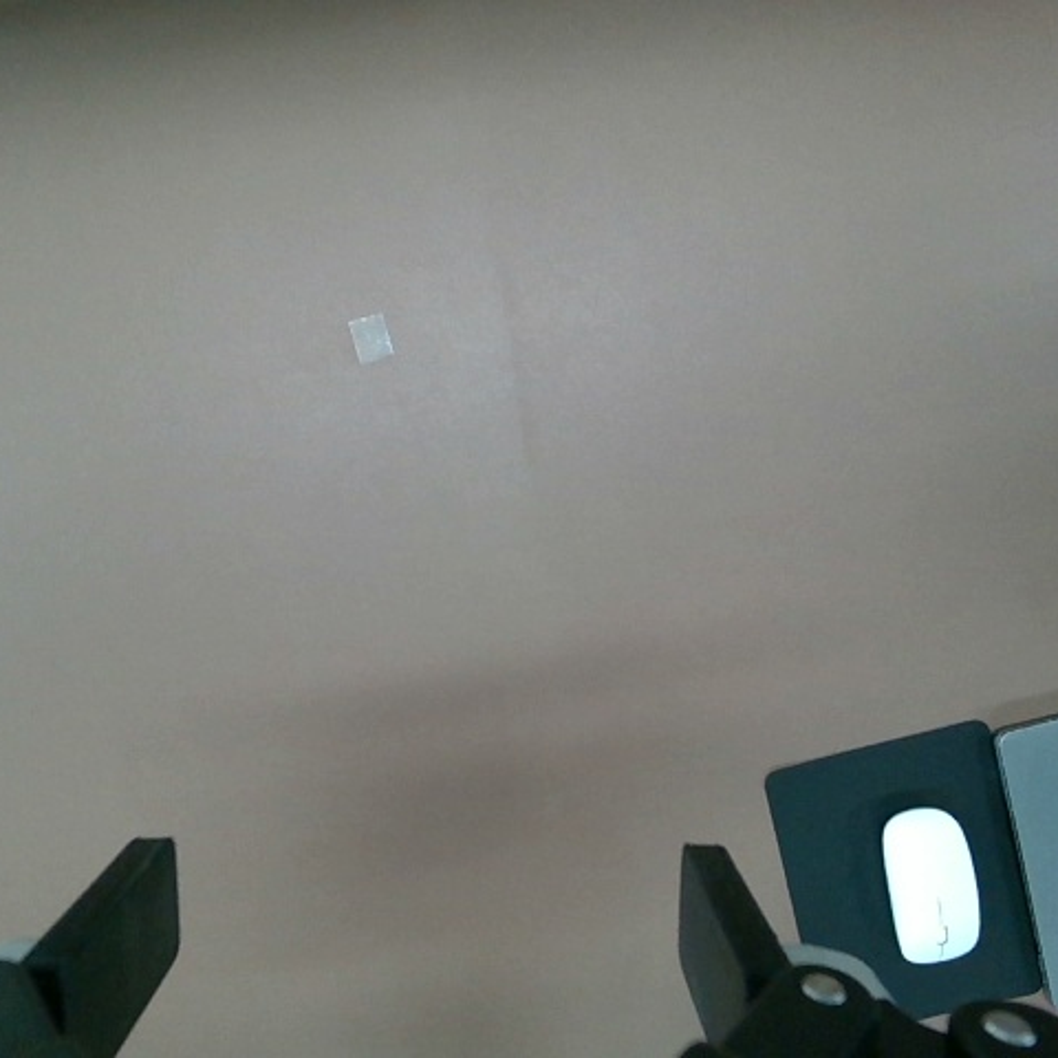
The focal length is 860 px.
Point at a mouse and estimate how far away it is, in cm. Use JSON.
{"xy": [931, 880], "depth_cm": 59.8}
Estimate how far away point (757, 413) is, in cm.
58.5
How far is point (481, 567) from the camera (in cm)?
59.5
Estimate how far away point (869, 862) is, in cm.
60.5
